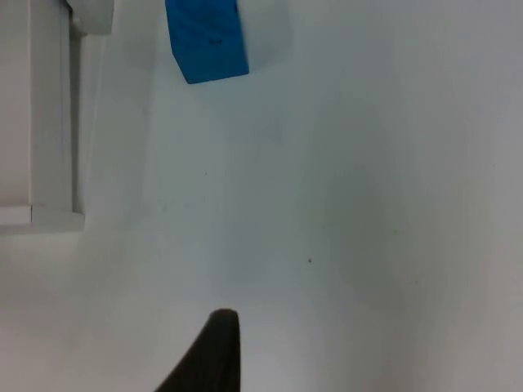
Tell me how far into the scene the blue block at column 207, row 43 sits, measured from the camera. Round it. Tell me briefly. About 34 centimetres.
